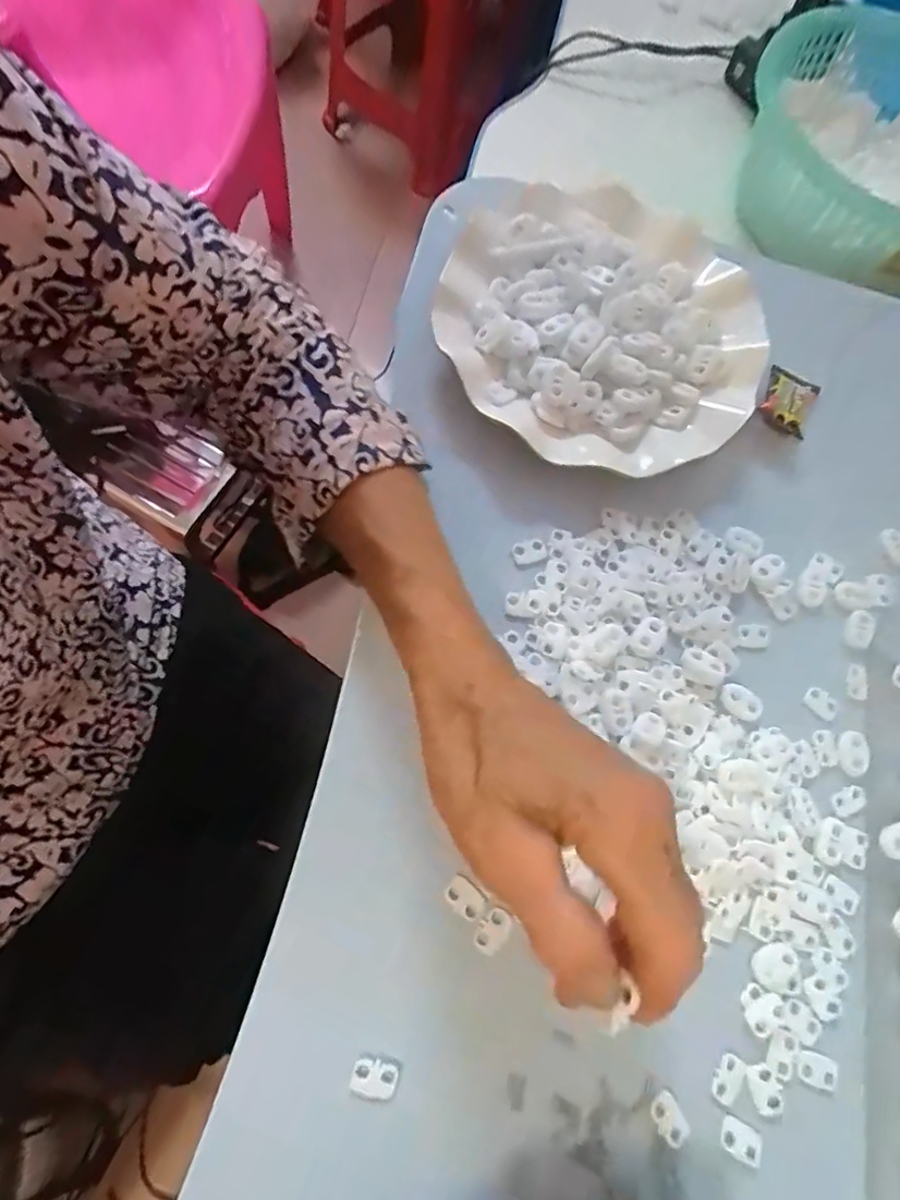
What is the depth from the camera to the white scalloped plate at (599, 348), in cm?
36.2
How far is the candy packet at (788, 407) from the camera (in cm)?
36.2
